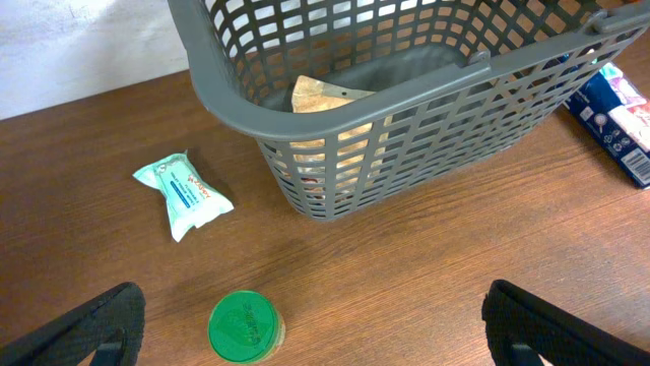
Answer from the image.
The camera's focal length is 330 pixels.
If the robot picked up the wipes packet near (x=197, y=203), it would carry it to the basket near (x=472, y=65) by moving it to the right in the frame.
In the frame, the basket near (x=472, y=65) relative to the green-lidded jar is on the right.
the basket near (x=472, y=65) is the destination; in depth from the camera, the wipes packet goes closer
